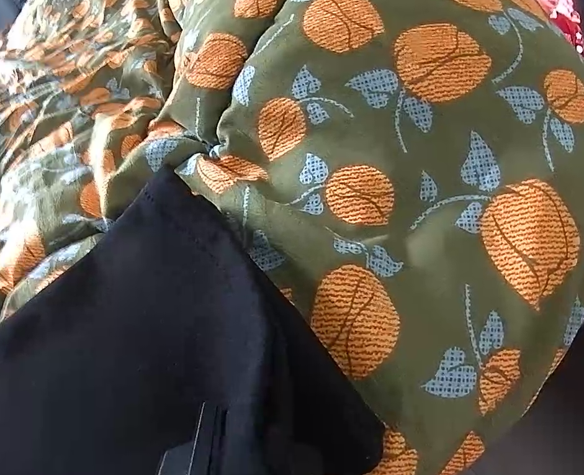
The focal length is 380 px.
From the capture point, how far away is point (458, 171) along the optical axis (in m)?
0.15

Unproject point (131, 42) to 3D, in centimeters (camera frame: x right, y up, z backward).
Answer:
(-18.0, 24.8, -39.5)

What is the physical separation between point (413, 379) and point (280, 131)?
0.12 meters

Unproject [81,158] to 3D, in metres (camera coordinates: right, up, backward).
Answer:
(-0.152, 0.065, -0.251)

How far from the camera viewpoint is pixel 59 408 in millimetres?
116

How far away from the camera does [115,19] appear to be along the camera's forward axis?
1.681ft

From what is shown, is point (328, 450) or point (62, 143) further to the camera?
point (62, 143)

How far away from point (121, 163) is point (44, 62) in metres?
0.46

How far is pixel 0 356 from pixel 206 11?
0.723 ft

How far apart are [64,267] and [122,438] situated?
10.1 cm

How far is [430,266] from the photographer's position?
137mm

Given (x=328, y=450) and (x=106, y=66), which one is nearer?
(x=328, y=450)

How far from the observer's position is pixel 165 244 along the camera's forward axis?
138 mm

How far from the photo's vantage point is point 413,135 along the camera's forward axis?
15.4 centimetres

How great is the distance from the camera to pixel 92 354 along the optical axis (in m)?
0.13

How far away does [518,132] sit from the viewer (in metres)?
0.14

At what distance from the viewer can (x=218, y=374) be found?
113 millimetres

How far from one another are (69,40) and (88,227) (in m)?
0.55

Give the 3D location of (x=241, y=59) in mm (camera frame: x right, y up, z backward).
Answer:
(-23, 95, -185)

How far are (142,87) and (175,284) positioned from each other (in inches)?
9.76

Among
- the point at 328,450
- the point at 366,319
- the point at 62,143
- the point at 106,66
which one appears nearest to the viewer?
the point at 328,450

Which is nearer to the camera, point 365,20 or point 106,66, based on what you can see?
point 365,20

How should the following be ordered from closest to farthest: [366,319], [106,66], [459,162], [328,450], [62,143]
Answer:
[328,450], [366,319], [459,162], [62,143], [106,66]
